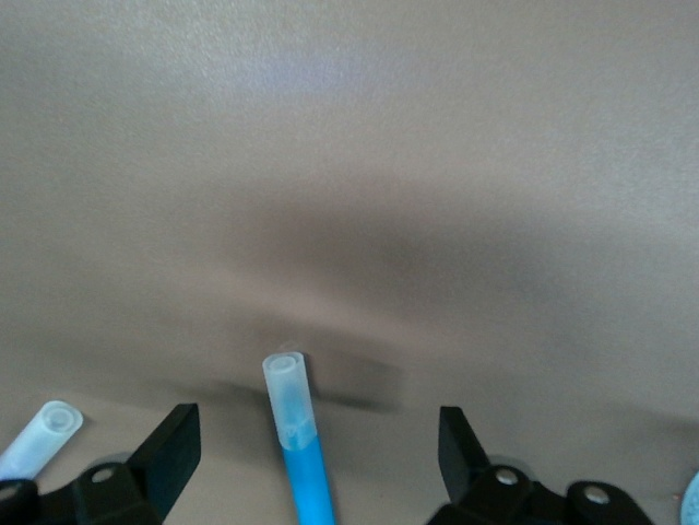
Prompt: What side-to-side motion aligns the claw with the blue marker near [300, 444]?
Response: left by 0.9cm

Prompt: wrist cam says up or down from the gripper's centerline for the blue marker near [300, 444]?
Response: down

